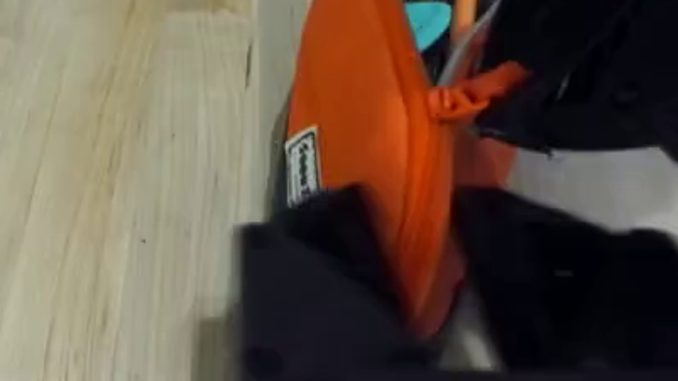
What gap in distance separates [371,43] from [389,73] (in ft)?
0.052

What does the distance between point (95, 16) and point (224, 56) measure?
0.238 ft

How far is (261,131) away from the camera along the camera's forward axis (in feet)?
0.975

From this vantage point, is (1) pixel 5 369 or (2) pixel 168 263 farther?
(2) pixel 168 263

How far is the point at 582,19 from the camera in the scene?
179mm

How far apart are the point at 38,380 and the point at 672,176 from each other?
1.020 ft

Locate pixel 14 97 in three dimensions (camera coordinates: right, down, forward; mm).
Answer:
(-156, -44, 279)

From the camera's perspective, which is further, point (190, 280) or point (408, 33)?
point (190, 280)

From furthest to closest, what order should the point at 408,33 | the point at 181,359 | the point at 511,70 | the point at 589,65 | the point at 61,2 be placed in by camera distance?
the point at 61,2
the point at 181,359
the point at 408,33
the point at 511,70
the point at 589,65

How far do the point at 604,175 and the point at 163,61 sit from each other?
0.229 metres

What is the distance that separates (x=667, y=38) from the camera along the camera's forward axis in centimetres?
14.7

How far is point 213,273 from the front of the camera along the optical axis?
0.855 ft

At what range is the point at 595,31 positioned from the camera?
0.172 m

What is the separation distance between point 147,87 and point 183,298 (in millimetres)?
110

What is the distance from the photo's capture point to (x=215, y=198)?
0.905ft

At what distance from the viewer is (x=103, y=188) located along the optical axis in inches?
10.52

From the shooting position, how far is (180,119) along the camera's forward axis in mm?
291

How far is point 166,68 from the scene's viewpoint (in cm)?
30.3

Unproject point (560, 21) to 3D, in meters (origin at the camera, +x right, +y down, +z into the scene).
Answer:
(0.064, -0.049, 0.185)

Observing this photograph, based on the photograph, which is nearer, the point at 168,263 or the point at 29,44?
the point at 168,263

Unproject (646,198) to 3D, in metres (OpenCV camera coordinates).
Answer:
(0.150, 0.004, 0.323)

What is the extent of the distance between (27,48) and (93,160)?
0.075m

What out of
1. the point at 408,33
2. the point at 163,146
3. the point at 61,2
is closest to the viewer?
the point at 408,33
